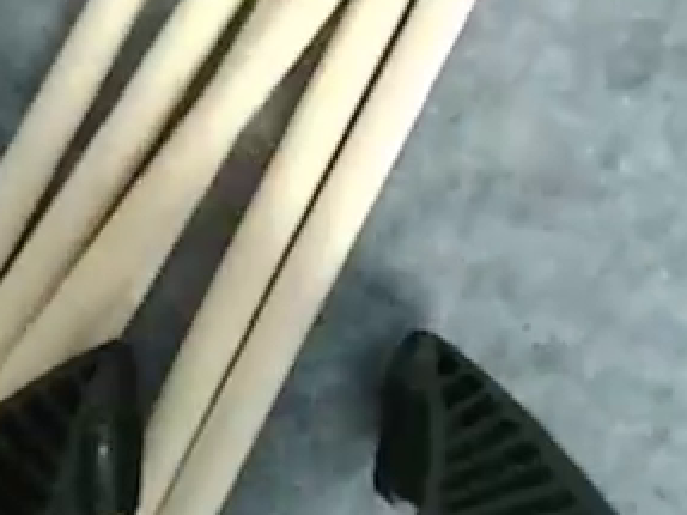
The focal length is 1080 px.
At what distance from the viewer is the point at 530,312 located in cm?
12.6

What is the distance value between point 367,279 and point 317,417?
0.016m

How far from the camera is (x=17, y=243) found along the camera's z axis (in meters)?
0.116

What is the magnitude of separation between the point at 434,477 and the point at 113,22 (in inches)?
2.30

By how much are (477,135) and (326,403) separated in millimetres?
35

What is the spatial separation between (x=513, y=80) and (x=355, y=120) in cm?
1.9

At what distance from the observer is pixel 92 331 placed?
118 millimetres

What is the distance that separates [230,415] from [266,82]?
0.037 metres

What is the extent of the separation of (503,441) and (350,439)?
2.2cm

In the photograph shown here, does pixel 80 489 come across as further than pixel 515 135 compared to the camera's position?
No

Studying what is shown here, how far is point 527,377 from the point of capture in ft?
0.415

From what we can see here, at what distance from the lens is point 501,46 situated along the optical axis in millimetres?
125

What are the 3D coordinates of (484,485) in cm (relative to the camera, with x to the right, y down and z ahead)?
(1.2, 2.0, 10.2)

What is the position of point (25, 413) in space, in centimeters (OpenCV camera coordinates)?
(-3.1, 1.5, 10.4)

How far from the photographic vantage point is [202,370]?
0.120 m

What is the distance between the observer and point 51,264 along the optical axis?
0.116 m

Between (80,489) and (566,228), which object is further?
(566,228)

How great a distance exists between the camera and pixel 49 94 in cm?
11.6

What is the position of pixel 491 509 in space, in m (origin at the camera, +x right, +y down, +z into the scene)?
(0.013, 0.022, 0.099)

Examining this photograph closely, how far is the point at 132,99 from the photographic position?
0.118 m

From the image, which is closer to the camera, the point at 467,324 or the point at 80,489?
the point at 80,489
